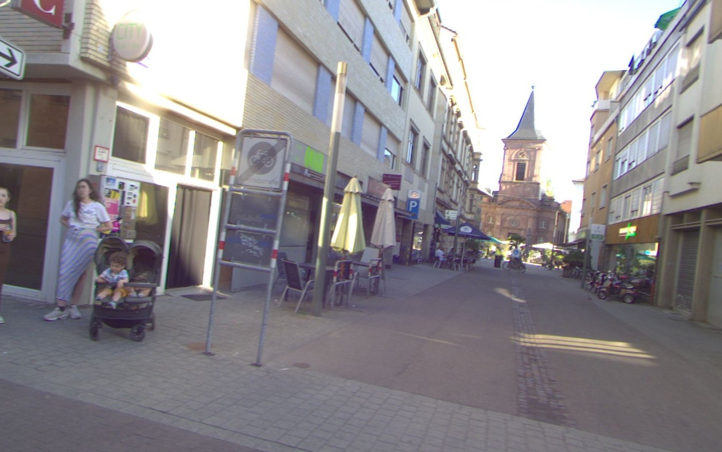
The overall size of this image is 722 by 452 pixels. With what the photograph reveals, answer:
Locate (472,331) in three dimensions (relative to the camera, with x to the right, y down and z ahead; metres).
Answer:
(2.16, 1.96, 9.19)

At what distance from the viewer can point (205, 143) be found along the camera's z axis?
388 inches

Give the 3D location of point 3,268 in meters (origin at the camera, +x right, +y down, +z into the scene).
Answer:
(-4.21, 0.48, 5.50)

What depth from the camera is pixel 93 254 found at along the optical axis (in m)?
6.14

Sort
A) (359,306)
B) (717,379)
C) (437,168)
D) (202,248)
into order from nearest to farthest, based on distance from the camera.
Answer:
(717,379) < (202,248) < (359,306) < (437,168)

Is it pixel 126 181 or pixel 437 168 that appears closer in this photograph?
pixel 126 181

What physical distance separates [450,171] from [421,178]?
12898 millimetres

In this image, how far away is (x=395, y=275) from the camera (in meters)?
20.1

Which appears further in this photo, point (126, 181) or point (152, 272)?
point (126, 181)

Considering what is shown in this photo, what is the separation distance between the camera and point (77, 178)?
654cm

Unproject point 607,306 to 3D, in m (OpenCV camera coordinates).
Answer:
(9.59, 3.02, 18.61)

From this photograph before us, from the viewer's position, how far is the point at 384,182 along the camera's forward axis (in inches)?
776

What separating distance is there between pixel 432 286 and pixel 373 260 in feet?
16.3

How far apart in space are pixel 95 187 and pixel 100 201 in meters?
0.36

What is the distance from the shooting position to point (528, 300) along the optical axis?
1780 centimetres

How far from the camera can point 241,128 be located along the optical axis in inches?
373

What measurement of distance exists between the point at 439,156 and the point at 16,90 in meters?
27.0

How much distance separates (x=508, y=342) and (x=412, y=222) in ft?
62.4

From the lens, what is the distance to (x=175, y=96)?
7559mm

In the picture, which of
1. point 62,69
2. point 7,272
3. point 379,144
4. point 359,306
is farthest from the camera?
point 379,144

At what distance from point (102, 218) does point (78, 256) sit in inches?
21.5

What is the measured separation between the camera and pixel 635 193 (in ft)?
83.1

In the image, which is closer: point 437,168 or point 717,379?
point 717,379
